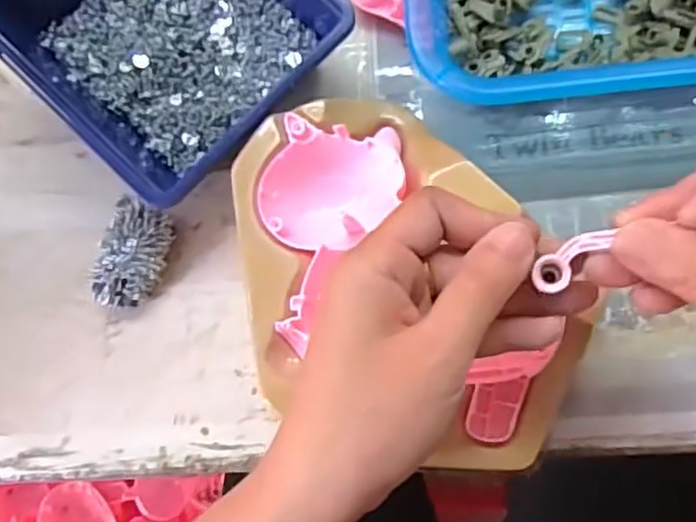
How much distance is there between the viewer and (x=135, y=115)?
0.378m

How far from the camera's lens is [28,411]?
1.238 ft

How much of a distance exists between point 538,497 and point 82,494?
1.662 feet

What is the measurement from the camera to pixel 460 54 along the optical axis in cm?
33.6

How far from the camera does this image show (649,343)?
0.322 metres

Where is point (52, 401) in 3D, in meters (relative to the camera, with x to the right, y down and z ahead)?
(-0.162, 0.077, 0.374)

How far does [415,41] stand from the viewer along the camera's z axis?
311mm

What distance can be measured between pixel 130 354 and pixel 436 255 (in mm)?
205

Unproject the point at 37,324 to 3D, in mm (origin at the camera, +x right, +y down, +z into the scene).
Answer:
(-175, 36, 385)

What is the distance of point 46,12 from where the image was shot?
369mm

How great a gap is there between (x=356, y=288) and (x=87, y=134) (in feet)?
0.594

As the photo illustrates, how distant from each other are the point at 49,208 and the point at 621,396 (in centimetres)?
33.8

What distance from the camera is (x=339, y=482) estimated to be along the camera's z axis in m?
0.211

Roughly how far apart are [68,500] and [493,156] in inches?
24.52

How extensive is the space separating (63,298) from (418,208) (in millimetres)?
245

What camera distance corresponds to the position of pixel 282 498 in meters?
0.217

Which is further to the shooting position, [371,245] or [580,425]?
[580,425]

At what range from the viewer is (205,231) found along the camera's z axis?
38.2cm

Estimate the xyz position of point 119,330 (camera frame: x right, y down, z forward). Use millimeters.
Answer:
(-127, 38, 377)

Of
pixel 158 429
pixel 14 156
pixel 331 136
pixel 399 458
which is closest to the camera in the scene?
pixel 399 458

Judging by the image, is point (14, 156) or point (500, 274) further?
point (14, 156)

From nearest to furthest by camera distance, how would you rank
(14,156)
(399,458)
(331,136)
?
(399,458) < (331,136) < (14,156)

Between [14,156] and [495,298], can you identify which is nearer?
[495,298]
